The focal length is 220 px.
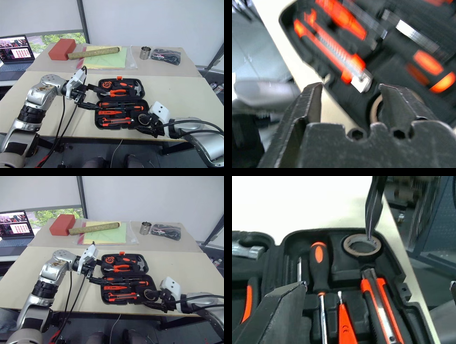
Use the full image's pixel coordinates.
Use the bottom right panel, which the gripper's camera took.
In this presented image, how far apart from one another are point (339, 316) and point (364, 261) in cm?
9.2

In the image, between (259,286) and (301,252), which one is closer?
(259,286)

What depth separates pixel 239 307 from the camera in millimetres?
223

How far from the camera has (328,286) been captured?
0.252m

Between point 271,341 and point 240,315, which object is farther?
point 240,315

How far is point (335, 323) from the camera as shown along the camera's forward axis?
214mm

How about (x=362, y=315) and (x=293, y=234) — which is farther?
(x=293, y=234)

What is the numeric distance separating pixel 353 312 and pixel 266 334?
0.165 meters

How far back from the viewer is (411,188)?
0.242 meters

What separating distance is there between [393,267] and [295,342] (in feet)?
0.663

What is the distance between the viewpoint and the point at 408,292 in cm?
23.4

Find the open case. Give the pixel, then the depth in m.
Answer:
(406, 297), 0.231 m

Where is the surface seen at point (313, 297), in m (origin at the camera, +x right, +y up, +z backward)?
(-0.032, -0.040, -0.231)

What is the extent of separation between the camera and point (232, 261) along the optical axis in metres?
0.267

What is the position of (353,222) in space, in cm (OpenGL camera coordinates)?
(1.6, 6.3, -37.0)

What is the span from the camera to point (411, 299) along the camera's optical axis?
0.836ft

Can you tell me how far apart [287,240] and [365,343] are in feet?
0.551
